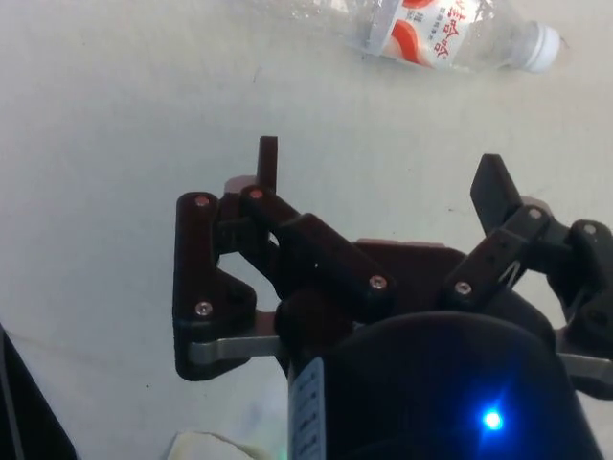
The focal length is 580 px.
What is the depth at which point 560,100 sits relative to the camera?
0.46 metres

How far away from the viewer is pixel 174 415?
27.52 inches

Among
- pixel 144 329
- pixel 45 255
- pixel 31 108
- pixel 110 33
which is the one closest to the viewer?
pixel 110 33

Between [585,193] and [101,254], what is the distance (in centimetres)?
44.3

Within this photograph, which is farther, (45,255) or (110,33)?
(45,255)

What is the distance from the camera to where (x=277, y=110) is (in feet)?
1.53

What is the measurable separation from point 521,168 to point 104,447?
59.2 centimetres

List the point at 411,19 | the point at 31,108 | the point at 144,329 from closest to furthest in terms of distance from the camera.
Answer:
the point at 411,19 → the point at 31,108 → the point at 144,329

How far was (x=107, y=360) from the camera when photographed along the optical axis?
641 mm

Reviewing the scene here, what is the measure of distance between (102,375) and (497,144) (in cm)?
48.0

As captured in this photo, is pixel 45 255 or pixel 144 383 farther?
pixel 144 383

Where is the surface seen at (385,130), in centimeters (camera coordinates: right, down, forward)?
(6.3, -8.9, 47.7)

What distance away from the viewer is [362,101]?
46.1 centimetres

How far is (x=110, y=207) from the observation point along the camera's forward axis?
51.9 cm

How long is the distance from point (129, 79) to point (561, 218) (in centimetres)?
38.9

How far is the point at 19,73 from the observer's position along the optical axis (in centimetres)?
44.5

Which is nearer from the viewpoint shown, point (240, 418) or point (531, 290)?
point (531, 290)

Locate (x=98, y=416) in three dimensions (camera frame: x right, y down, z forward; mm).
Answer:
(-250, 210, 699)

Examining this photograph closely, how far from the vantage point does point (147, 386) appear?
0.67 metres

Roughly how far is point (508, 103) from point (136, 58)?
28.9 cm

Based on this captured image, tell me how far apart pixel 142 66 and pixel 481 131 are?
0.895 ft

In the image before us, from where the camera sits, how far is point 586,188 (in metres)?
0.51

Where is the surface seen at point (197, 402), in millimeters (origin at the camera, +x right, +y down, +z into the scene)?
(-129, 190, 684)
